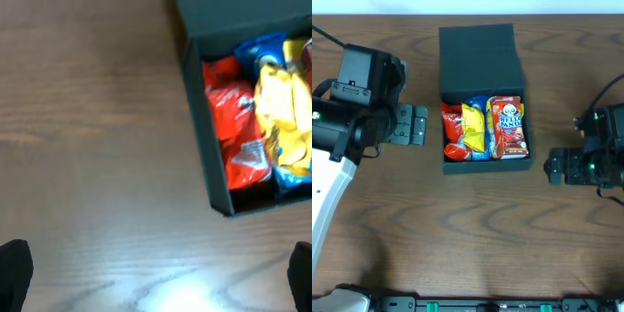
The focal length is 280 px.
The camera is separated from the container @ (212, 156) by 29.3 cm.
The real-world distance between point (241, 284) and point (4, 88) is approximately 37.6 cm.
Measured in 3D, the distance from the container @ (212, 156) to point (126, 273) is 17.5 cm.
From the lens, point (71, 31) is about 35.1 cm away.
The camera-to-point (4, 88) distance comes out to 34.5 cm.
